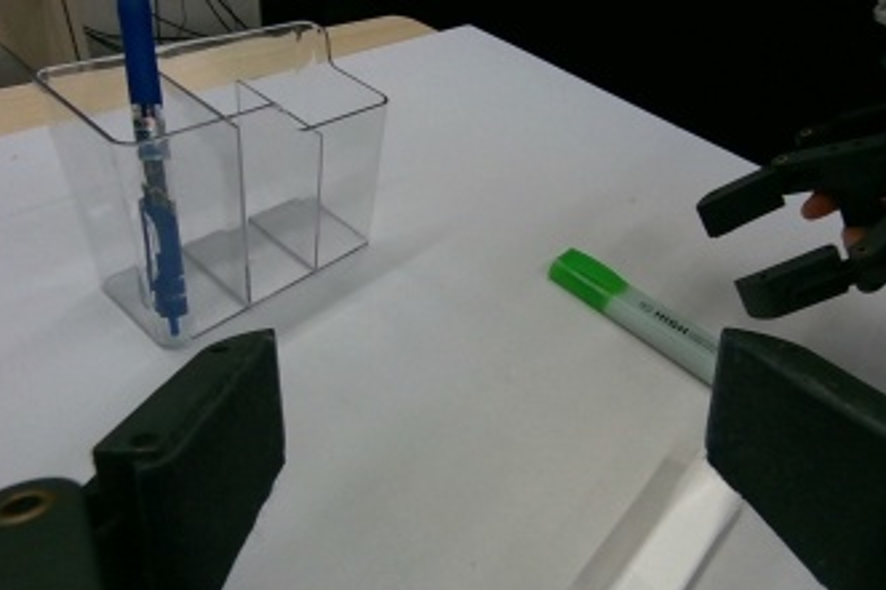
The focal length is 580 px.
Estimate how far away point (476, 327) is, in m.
0.30
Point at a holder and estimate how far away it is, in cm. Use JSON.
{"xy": [265, 150], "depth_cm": 22.7}
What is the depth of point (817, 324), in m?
0.36
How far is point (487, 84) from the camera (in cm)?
51.4
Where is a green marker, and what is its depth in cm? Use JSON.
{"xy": [593, 284], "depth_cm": 32.1}
